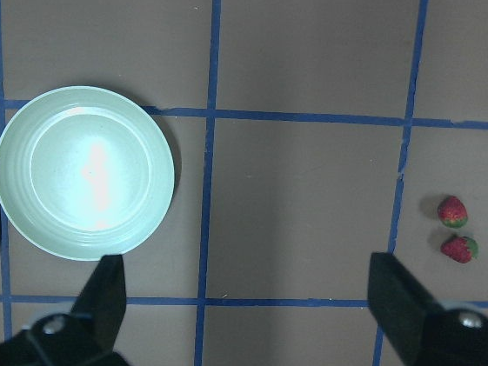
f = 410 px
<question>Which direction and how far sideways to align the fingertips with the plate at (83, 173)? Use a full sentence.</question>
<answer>The lateral shift required before the jaws line up with the plate at (83, 173) is 17.1 cm left.</answer>
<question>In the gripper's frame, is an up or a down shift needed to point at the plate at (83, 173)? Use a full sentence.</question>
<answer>In the gripper's own frame, the vertical direction toward the plate at (83, 173) is down.</answer>
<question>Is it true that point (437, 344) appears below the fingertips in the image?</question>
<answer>Yes.</answer>
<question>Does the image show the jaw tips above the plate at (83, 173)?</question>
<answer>No.</answer>
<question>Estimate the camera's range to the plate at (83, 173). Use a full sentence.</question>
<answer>The z-distance from the camera to the plate at (83, 173) is 46.7 cm.</answer>
